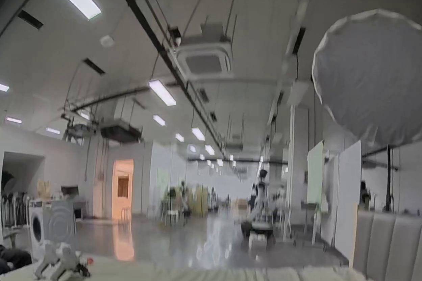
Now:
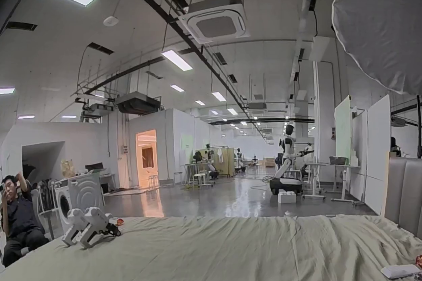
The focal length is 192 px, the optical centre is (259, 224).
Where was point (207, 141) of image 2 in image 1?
[183, 178]
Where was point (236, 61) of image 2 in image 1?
[218, 100]
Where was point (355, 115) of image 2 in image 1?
[327, 160]
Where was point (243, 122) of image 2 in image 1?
[219, 161]
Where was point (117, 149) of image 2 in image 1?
[94, 175]
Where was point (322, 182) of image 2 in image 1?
[293, 225]
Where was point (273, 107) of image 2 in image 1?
[249, 148]
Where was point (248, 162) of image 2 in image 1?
[221, 201]
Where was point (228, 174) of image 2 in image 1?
[201, 213]
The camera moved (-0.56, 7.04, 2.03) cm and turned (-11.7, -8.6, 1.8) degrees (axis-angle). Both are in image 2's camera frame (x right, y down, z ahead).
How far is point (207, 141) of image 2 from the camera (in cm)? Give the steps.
In image 1: (183, 178)
Lens distortion: too large to triangulate
Depth ≈ 699.6 cm
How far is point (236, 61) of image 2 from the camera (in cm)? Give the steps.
In image 1: (218, 100)
Lens distortion: too large to triangulate
Depth ≈ 524.6 cm
